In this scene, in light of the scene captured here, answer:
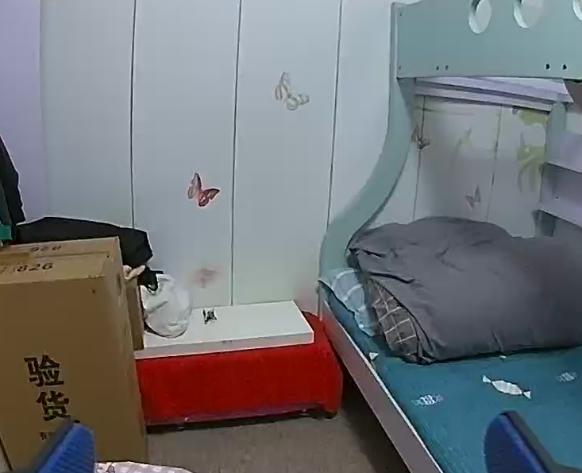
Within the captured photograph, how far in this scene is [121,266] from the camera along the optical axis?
145.9 cm

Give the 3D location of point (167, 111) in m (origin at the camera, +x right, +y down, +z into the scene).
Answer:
(-0.466, -0.479, 1.777)

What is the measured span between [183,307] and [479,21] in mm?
1458

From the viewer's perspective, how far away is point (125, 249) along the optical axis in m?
1.666

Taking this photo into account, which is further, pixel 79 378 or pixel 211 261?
pixel 211 261

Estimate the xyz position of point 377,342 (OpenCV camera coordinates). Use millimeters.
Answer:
(303, 365, 1659)

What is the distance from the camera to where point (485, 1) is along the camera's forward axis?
4.317ft

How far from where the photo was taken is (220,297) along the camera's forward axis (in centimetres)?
202.9

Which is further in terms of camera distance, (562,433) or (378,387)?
(378,387)

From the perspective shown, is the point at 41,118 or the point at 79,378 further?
the point at 41,118

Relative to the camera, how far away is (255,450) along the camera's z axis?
1.694m

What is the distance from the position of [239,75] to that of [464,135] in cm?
101.9

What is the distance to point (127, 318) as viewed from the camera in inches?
57.82

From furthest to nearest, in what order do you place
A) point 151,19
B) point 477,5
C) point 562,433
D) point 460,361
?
point 151,19
point 460,361
point 477,5
point 562,433

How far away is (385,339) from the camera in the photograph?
5.461 feet

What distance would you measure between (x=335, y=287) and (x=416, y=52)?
98.8 cm

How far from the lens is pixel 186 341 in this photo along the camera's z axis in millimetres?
1711

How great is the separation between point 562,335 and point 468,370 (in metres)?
0.423

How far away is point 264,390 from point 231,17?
4.681 feet

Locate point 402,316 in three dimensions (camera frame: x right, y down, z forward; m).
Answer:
(0.358, 0.254, 1.526)

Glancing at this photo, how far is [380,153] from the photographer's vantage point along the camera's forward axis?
2.009 metres

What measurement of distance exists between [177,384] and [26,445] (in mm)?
602

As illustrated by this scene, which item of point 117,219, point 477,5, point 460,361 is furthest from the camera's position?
point 117,219
